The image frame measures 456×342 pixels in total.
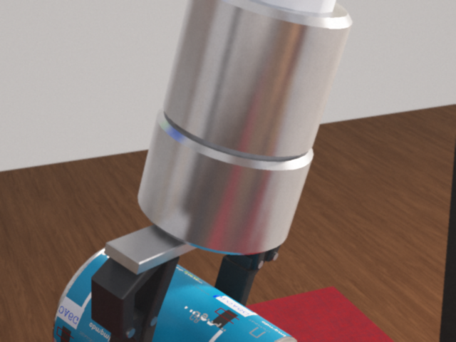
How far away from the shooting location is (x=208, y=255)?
3117mm

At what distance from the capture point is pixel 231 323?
1.264 feet

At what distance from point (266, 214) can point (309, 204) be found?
322.4cm

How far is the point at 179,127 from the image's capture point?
1.130 ft

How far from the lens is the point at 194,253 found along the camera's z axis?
313.7 centimetres

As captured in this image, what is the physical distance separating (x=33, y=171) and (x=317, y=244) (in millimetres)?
1578

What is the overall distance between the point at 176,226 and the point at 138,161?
3.80 meters

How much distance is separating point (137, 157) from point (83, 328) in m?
3.80

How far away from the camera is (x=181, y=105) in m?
0.34

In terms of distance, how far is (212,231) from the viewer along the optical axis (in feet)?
1.14

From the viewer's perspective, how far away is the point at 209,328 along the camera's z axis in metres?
0.38

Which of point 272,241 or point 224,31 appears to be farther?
point 272,241

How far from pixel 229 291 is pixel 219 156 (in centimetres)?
12.3

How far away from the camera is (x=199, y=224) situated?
0.35 meters

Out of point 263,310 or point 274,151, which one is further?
point 263,310

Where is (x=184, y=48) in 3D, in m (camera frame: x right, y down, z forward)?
(-0.018, -0.051, 0.337)

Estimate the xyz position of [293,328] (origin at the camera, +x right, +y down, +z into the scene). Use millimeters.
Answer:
(84, 202, 1044)

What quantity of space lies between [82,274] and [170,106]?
0.365 feet

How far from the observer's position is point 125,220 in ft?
11.29

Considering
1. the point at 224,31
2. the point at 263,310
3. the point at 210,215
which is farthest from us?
the point at 263,310

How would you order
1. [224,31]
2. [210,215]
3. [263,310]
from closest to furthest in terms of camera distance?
[224,31] → [210,215] → [263,310]

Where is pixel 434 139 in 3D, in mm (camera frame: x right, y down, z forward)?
(1104, -169, 4346)

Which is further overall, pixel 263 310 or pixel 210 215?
pixel 263 310
